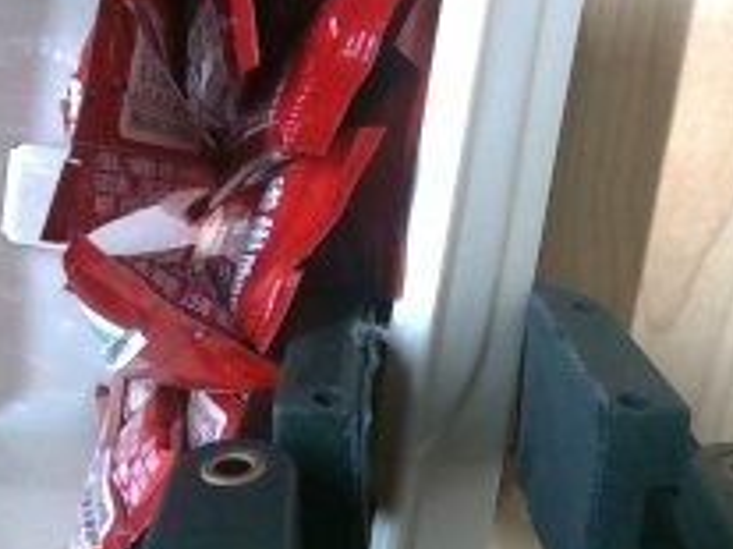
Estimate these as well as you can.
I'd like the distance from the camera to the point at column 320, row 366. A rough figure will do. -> 3 inches
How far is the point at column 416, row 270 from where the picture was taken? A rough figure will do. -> 4 inches
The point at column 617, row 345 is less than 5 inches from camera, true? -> yes
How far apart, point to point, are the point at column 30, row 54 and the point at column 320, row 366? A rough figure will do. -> 6 inches
